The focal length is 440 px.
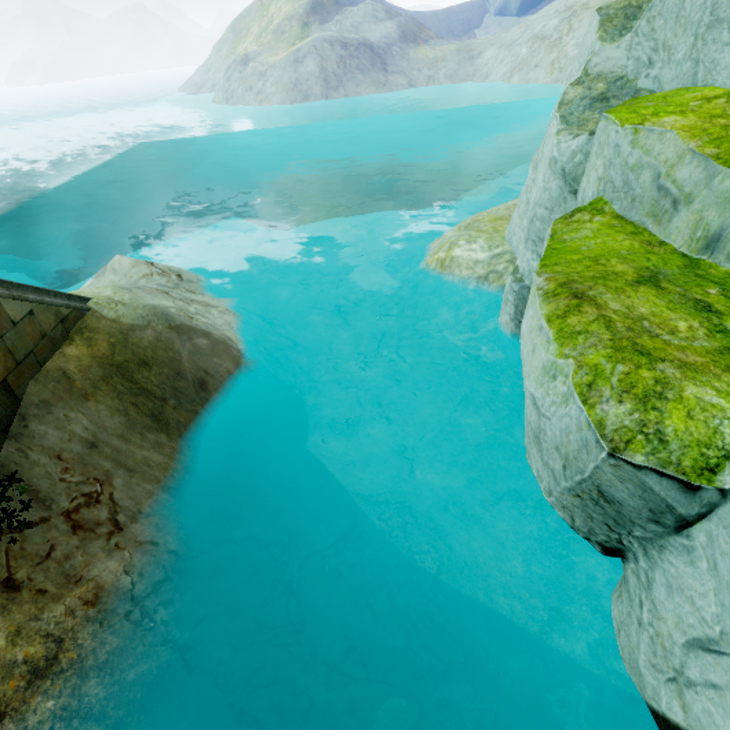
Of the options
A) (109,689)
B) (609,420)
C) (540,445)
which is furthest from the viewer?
(109,689)

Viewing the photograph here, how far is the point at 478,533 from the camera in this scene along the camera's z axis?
5162 millimetres

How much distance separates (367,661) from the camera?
13.8 ft

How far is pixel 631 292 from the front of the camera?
125 inches

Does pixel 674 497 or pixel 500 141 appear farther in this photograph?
pixel 500 141

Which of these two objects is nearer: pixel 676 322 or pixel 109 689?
pixel 676 322

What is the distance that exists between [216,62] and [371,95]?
3624 cm

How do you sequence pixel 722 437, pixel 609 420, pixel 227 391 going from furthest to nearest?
1. pixel 227 391
2. pixel 609 420
3. pixel 722 437

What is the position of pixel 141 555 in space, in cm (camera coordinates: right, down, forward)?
(-228, 192, 454)

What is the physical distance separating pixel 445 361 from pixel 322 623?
4.51 m

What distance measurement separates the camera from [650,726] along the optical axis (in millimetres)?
3809

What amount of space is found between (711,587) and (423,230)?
10.5m

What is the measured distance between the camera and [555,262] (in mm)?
3863

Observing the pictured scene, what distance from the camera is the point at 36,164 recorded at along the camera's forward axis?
55.5 m

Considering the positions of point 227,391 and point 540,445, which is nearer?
point 540,445

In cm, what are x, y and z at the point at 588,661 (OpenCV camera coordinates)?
(197, 260, 417)

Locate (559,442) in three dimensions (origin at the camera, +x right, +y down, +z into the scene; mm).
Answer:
(1258, 491, 2949)

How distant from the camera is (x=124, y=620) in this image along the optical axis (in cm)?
414

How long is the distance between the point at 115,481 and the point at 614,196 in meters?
6.15

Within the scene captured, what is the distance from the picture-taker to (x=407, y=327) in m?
8.53

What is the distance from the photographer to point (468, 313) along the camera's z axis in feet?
27.4

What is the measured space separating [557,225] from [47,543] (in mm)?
5985

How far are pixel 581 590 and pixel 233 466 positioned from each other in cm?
424
